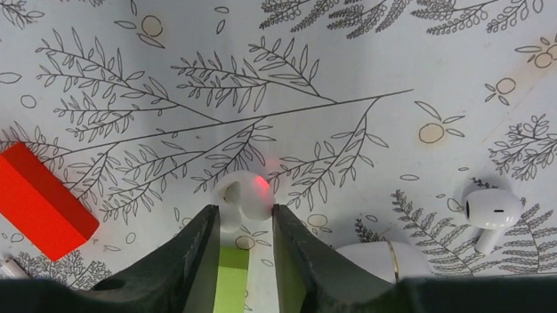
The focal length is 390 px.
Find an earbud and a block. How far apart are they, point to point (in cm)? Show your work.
Earbud: at (491, 205), depth ≈ 13.8 cm
Block: at (17, 184), depth ≈ 15.7 cm
Offset in the image plane ≈ 18.3 cm
Depth offset = 15.7 − 13.8 = 1.9 cm
Straight-line distance = √(offset in the image plane² + depth offset²) = √(18.3² + 1.9²) = 18.4 cm
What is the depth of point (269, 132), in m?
0.15
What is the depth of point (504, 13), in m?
0.12
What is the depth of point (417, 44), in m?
0.13
